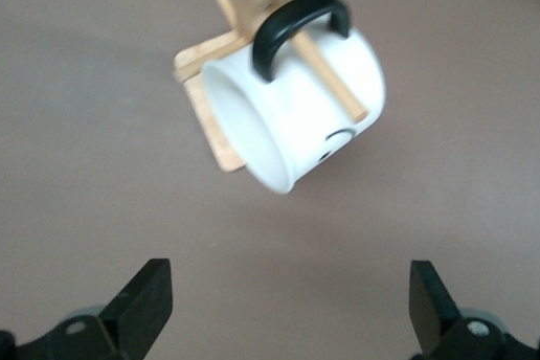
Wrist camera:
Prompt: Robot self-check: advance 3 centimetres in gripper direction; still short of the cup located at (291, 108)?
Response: yes

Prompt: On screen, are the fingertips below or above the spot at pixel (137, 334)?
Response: above

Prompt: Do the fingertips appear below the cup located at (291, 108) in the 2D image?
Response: yes

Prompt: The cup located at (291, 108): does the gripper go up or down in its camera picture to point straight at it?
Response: up

